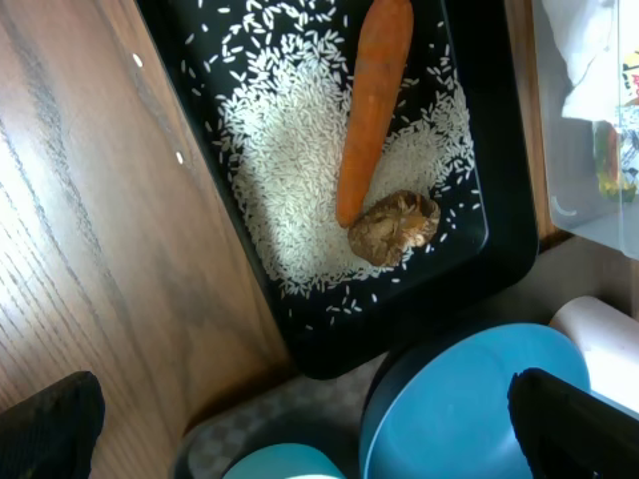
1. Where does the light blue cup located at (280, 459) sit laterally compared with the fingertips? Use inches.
Left 0.8 inches.
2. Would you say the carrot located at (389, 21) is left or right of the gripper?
Right.
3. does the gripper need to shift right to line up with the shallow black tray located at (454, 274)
Yes.
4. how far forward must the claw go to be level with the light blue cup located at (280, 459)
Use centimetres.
Approximately 13.2 centimetres.
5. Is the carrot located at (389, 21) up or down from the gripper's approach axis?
Up.
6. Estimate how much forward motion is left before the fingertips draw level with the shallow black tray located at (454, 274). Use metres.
Approximately 0.212 metres.
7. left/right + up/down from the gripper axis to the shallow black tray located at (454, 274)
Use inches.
Right 4.4 inches; down 3.7 inches.
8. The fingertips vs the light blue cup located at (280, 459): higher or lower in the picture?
Higher.
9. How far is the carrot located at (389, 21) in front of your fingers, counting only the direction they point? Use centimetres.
Approximately 19.2 centimetres.
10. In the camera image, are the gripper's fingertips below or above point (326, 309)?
Below.
